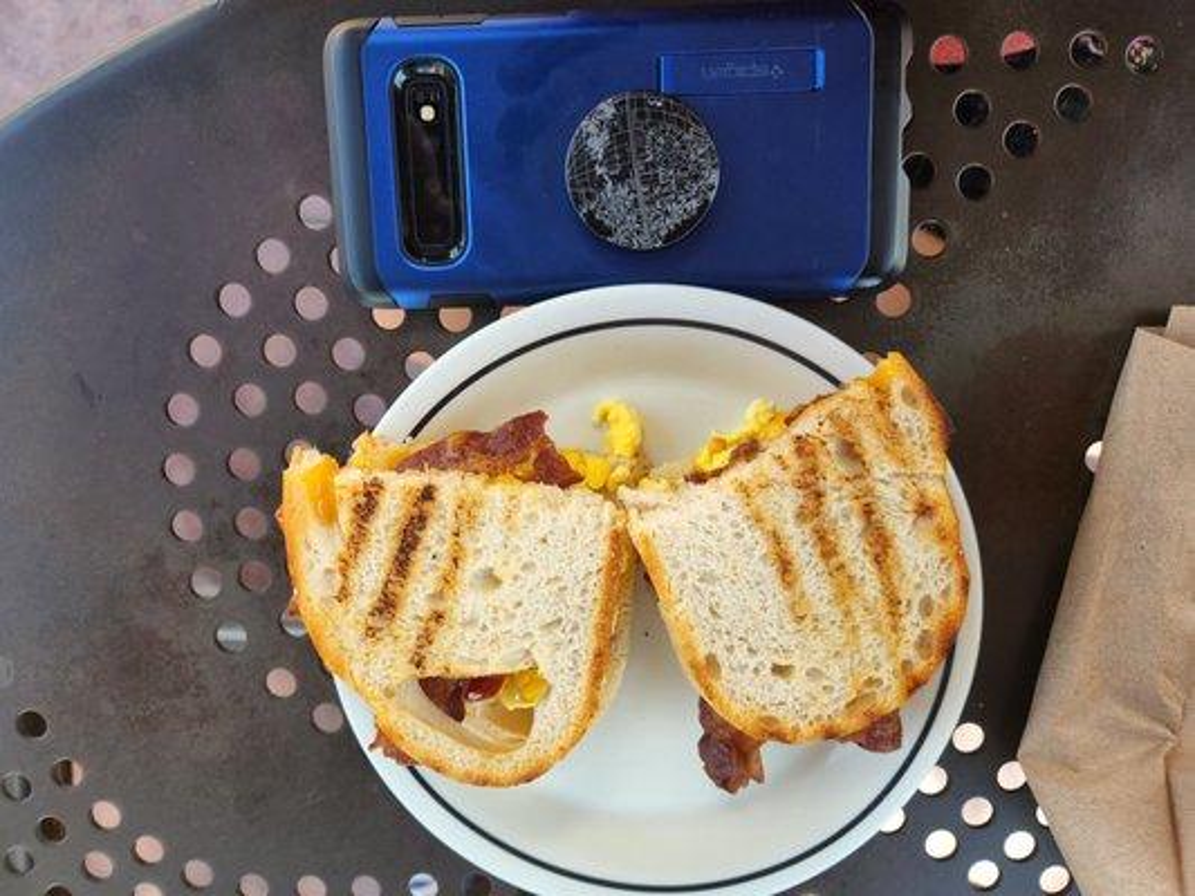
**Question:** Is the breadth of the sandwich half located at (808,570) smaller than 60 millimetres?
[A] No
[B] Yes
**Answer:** [A]

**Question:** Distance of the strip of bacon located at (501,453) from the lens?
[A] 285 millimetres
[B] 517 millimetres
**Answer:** [B]

